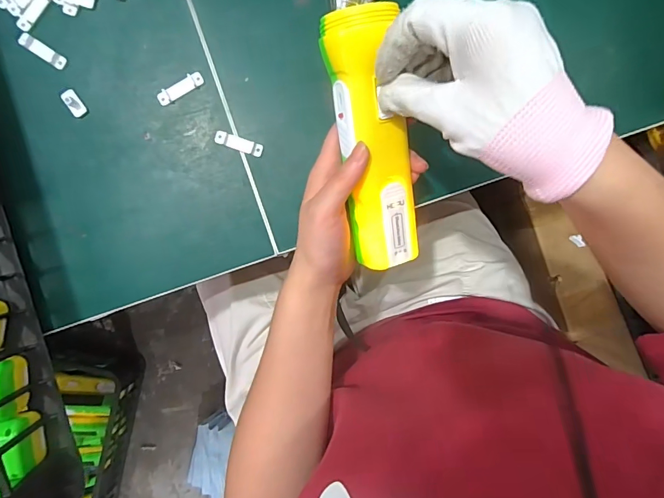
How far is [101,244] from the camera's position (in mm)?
324

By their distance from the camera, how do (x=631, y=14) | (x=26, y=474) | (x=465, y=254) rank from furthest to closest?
(x=465, y=254), (x=631, y=14), (x=26, y=474)

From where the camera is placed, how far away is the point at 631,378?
221mm

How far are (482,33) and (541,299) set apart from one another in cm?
46.2

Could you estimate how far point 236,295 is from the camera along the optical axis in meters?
0.43

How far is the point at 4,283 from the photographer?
31.6cm

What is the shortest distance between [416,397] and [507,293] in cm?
24.5

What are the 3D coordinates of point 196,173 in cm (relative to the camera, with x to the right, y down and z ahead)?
(-10.6, -5.9, 32.3)

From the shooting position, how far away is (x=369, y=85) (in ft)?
0.82

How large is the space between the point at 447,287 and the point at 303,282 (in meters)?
0.21

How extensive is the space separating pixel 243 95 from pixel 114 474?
1081 millimetres

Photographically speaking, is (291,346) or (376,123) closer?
(376,123)

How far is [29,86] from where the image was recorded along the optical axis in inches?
12.45

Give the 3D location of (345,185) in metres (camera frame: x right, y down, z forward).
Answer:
(0.009, -0.040, 0.260)

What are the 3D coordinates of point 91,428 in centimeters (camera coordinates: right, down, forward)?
(-54.0, 40.2, 92.9)

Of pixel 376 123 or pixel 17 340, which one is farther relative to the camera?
pixel 17 340

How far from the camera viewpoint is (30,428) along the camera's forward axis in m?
0.30

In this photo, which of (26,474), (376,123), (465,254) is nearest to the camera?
(376,123)

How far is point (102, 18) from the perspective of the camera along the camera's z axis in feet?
1.04

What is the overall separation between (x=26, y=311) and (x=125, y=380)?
29.67 inches

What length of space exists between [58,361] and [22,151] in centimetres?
75.6

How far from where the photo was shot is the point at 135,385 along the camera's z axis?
3.376ft

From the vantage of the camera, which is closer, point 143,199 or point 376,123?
point 376,123
